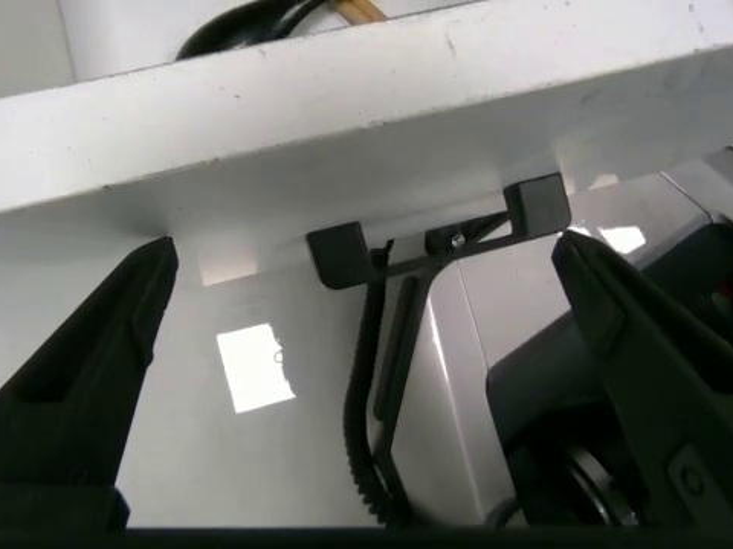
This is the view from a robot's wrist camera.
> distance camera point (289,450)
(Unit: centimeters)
60.4 centimeters
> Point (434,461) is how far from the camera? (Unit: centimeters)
40.9 centimeters
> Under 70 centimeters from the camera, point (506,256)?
yep
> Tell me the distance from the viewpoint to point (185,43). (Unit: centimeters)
25.9 centimeters
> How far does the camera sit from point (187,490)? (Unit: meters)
0.584 meters
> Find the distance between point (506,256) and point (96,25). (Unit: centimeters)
31.9 centimeters
